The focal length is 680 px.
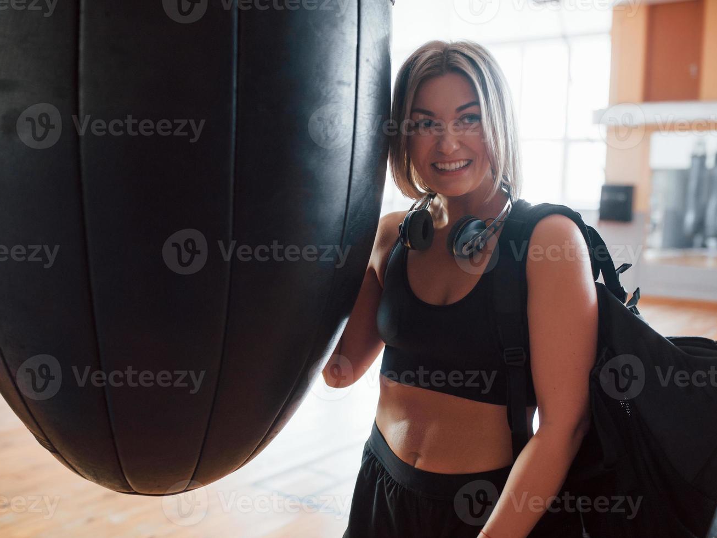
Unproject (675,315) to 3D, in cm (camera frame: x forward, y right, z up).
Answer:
(683, 318, -47)

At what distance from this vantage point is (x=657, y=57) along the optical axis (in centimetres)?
787

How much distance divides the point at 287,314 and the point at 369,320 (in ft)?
1.58

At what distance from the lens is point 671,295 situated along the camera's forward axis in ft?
26.5

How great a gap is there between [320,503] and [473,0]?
7.50 metres

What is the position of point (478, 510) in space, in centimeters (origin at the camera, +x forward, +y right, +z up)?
(97, 17, -34)

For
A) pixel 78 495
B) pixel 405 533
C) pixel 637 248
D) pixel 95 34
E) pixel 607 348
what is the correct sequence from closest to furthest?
pixel 95 34, pixel 607 348, pixel 405 533, pixel 78 495, pixel 637 248

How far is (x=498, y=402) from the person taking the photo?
0.97 m

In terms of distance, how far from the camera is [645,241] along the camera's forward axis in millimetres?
8156

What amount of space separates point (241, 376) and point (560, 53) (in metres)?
9.55

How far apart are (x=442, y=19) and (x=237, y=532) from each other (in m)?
8.06

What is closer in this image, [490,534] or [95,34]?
[95,34]

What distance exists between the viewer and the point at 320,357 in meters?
0.74

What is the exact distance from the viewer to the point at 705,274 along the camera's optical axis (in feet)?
25.8

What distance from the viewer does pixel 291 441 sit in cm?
317

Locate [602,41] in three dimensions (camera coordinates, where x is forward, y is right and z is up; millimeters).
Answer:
(8878, 3174, 2956)

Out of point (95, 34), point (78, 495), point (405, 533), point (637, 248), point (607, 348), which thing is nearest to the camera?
point (95, 34)

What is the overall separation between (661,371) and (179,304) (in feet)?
1.79

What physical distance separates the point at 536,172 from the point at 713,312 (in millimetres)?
3246

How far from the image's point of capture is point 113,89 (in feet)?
1.77

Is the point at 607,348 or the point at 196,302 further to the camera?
the point at 607,348

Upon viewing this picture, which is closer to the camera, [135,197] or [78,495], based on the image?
[135,197]

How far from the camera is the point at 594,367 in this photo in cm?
85
